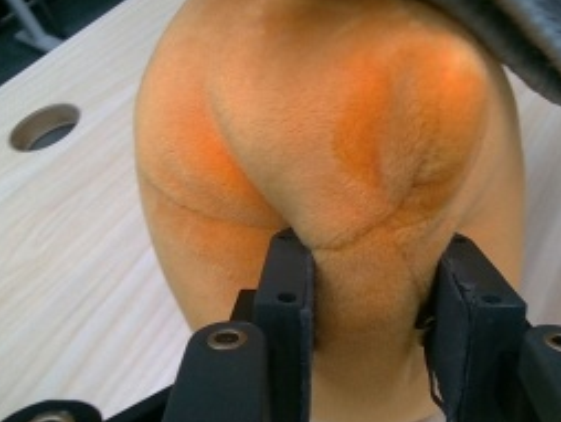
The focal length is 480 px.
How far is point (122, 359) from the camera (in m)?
0.208
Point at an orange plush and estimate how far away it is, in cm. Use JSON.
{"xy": [327, 127], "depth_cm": 8.1}
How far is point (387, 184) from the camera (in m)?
0.085
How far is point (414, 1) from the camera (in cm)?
8.7
